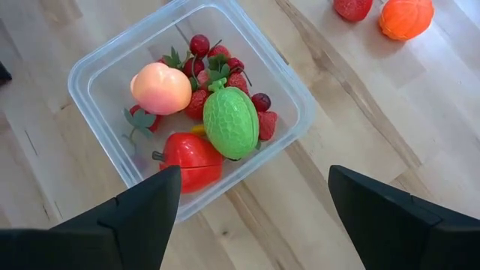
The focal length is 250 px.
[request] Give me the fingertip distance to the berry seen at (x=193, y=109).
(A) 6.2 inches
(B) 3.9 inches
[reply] (A)
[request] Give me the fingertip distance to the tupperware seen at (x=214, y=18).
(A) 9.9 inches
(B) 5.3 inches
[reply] (A)
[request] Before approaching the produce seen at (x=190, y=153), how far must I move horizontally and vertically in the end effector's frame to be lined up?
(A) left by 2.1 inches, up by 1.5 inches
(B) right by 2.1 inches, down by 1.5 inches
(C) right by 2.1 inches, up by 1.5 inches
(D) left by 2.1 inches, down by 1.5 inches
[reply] (D)
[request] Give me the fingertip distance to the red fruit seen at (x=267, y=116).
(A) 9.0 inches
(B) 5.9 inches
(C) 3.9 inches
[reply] (B)
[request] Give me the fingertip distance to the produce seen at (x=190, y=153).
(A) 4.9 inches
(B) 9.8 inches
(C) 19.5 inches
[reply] (A)
